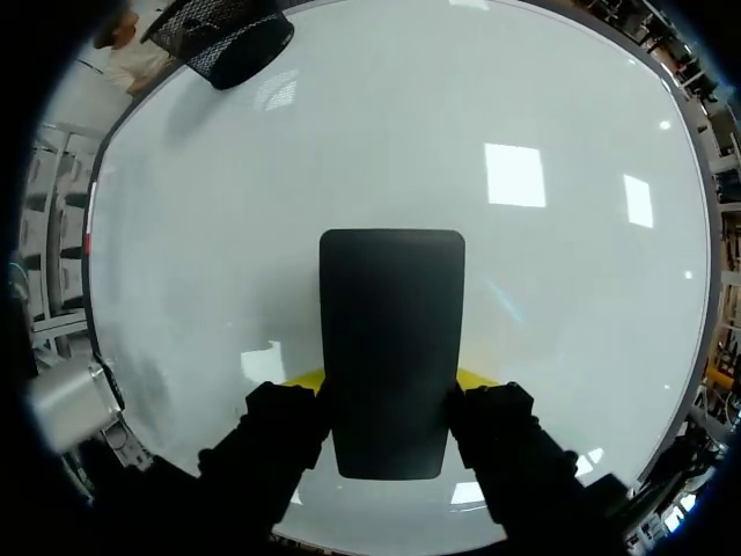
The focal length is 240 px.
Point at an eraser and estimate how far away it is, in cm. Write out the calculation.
Location: (391, 348)
Edge pixels: (323, 354), (458, 355)
Size in pixels = sqrt((458 - 323)^2 + (355 - 354)^2) = 135 px
Real size: about 4.9 cm
Depth = focal length * real size / size in pixels = 240 * 4.9 / 135 = 8.7 cm
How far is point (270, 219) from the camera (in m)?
0.117
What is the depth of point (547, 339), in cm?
10.3
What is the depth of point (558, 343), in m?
0.102
